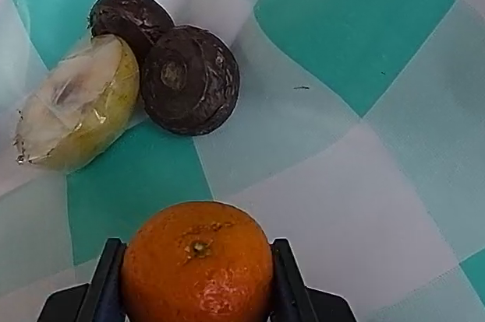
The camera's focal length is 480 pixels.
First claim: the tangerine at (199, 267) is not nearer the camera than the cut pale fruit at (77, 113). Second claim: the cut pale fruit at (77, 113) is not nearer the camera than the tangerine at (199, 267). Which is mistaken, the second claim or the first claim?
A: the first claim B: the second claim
A: the first claim
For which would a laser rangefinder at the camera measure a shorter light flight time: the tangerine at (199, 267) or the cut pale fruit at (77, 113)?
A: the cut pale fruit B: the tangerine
B: the tangerine
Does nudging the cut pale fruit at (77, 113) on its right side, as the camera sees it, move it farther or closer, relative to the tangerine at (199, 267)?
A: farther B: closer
A: farther
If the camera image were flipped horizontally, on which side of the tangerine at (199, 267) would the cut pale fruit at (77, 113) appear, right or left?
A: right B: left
A: right
